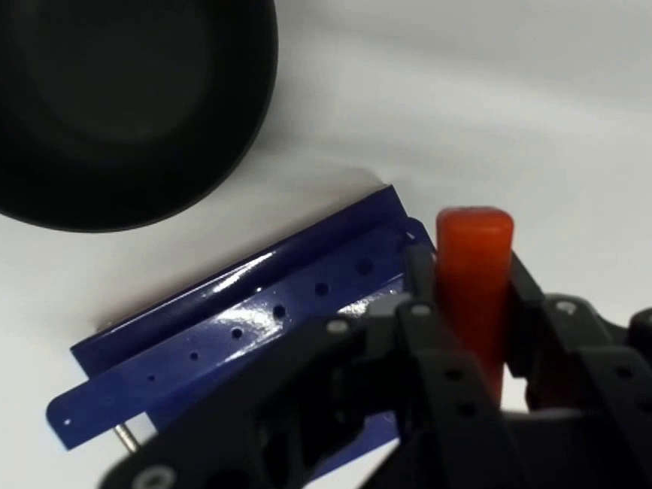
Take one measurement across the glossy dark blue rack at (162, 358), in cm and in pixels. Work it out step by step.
True size ≈ 21.2 cm
Edges: (49, 422), (425, 231)
Apparent size = √((425 - 49)² + (422 - 231)²) = 422 px
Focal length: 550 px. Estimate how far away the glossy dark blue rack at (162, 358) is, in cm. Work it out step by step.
Distance = focal length · true size / apparent size = 550 · 21.2 / 422 = 27.6 cm
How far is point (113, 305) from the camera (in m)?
0.32
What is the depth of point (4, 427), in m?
0.32
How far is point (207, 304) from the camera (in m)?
0.30
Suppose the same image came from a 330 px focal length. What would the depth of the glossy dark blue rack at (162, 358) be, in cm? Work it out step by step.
Distance = focal length · true size / apparent size = 330 · 21.2 / 422 = 16.6 cm
